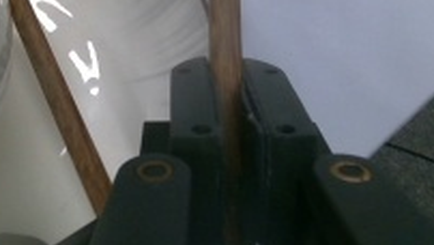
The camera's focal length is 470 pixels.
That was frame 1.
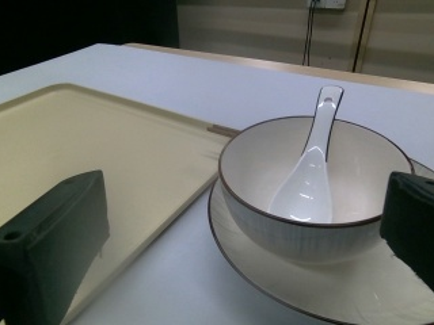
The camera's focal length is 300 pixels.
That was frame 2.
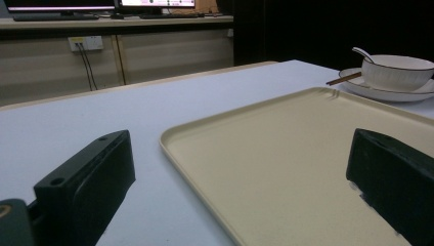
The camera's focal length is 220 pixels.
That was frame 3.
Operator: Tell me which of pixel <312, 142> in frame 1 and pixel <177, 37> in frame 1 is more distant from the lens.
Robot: Pixel <177, 37> in frame 1.
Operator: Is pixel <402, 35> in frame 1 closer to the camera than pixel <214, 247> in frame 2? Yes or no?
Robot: Yes.
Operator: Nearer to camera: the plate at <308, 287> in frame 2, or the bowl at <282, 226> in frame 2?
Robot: The bowl.
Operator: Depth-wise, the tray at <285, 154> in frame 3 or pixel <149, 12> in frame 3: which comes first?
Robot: The tray at <285, 154> in frame 3.
